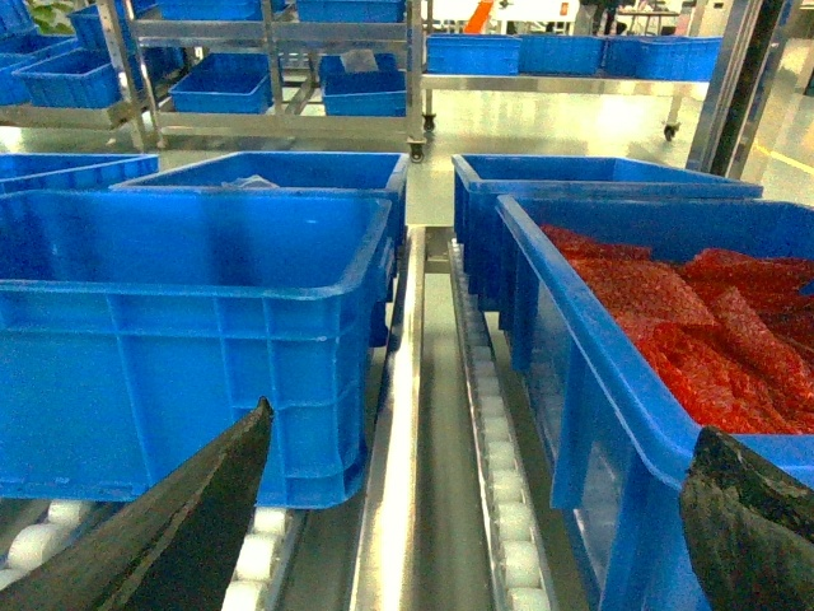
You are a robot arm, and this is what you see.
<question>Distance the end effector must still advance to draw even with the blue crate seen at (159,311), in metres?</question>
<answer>It's 0.173 metres.</answer>
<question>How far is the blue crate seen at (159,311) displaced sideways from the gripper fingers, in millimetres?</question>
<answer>158 millimetres left or so.</answer>
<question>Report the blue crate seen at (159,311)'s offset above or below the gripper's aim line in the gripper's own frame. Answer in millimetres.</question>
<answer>It's 72 millimetres down in the gripper's frame.</answer>
